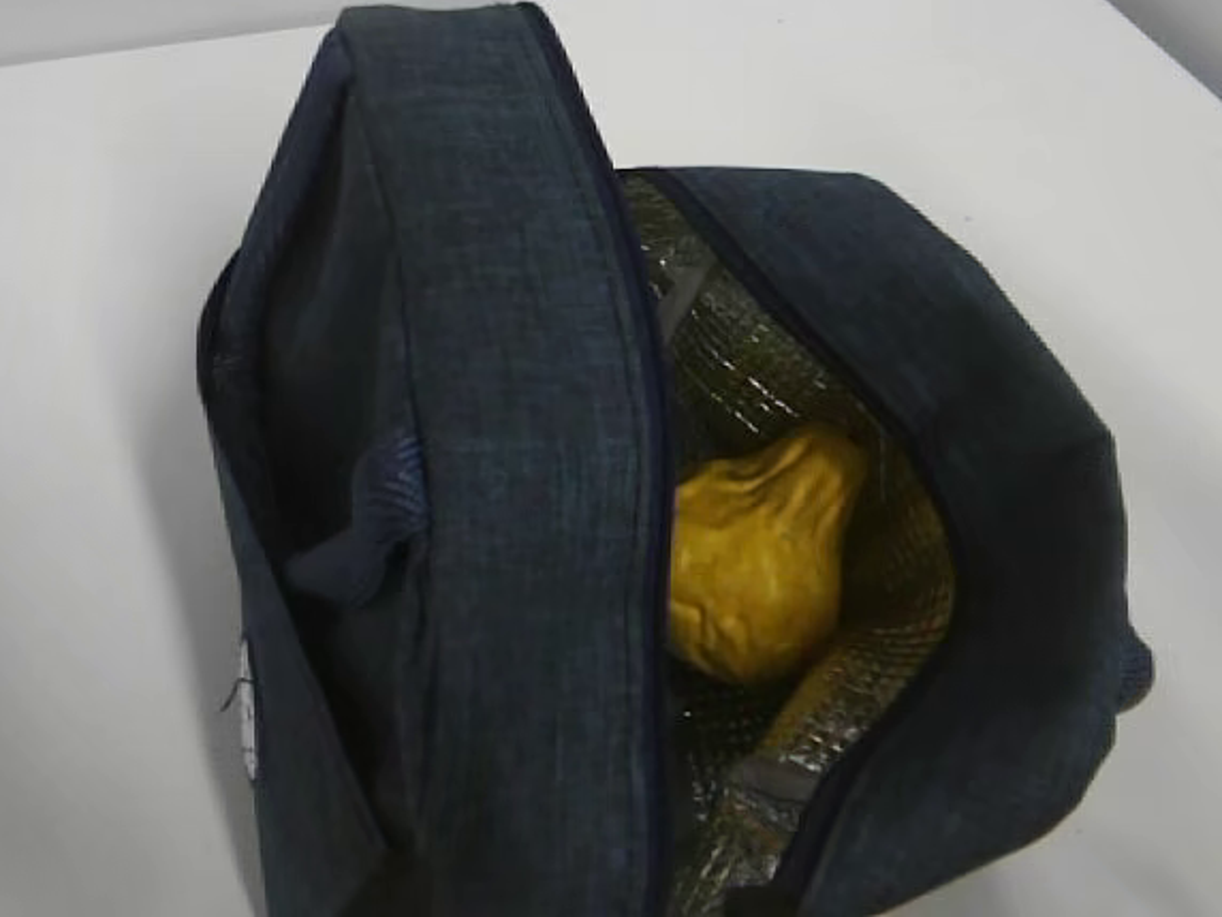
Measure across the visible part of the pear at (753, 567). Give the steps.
Real size ≈ 8.1 cm
Endpoints: (729, 681), (782, 439)
Apparent size = √((782 - 729)² + (681 - 439)²) = 248 px
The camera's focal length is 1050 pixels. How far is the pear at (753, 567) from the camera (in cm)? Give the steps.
Depth = focal length · real size / apparent size = 1050 · 8.1 / 248 = 34.3 cm
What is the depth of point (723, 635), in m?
0.320
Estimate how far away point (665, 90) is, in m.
0.527
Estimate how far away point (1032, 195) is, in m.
0.540
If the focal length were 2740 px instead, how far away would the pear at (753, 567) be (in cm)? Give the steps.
Depth = focal length · real size / apparent size = 2740 · 8.1 / 248 = 89.5 cm
